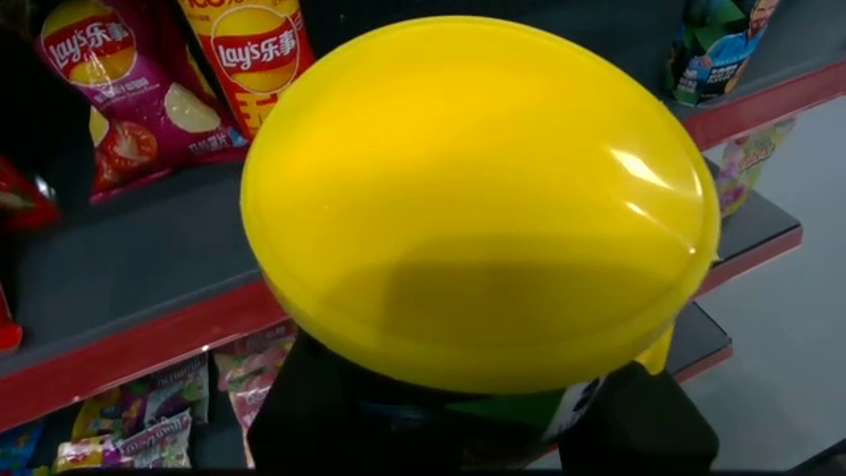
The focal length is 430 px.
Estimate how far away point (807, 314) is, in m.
1.276
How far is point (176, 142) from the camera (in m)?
0.430
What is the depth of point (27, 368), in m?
0.315
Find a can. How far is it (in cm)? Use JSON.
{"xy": [247, 31], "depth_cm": 23.6}
